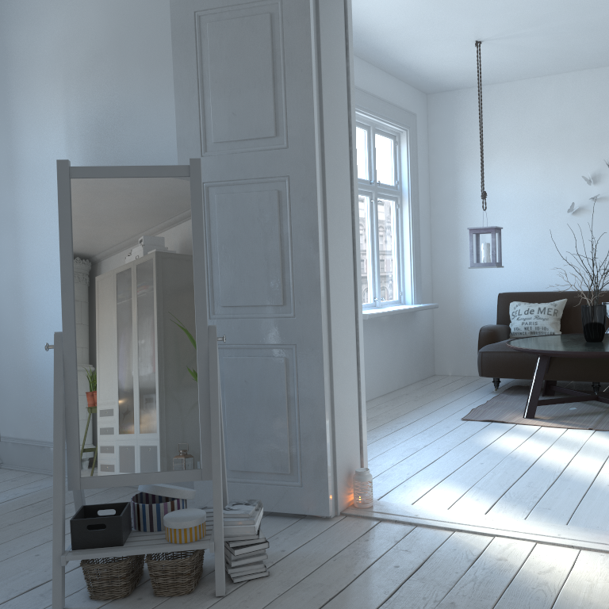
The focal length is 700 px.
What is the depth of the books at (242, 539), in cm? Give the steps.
Endpoints: (224, 544), (264, 535)
True size ≈ 14.6 cm
Apparent size = sqrt((264 - 224)^2 + (544 - 535)^2) = 41 px
Distance from the camera = focal length * true size / apparent size = 700 * 14.6 / 41 = 249.3 cm
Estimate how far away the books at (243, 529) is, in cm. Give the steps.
Endpoints: (223, 532), (260, 523)
True size ≈ 13.7 cm
Apparent size = sqrt((260 - 223)^2 + (532 - 523)^2) = 38 px
Distance from the camera = focal length * true size / apparent size = 700 * 13.7 / 38 = 252.4 cm
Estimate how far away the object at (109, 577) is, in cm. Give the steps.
Endpoints: (80, 565), (144, 561)
True size ≈ 22.5 cm
Apparent size = sqrt((144 - 80)^2 + (565 - 561)^2) = 64 px
Distance from the camera = focal length * true size / apparent size = 700 * 22.5 / 64 = 246.1 cm
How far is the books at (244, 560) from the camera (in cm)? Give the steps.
Endpoints: (225, 560), (267, 557)
True size ≈ 15.2 cm
Apparent size = sqrt((267 - 225)^2 + (560 - 557)^2) = 42 px
Distance from the camera = focal length * true size / apparent size = 700 * 15.2 / 42 = 253.3 cm
